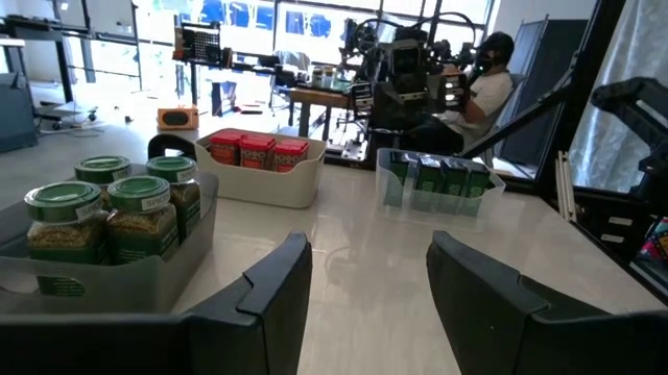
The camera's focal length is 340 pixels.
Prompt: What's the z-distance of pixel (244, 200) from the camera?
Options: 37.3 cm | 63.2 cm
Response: 63.2 cm

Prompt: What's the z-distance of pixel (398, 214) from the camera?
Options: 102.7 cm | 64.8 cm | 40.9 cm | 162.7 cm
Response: 64.8 cm

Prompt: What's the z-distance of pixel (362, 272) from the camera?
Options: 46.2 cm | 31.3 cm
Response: 46.2 cm

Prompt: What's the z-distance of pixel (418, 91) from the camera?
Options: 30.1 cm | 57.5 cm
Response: 57.5 cm

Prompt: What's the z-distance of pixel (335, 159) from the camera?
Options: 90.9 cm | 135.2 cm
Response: 90.9 cm

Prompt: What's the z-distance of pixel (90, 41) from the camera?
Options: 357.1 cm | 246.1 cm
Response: 357.1 cm

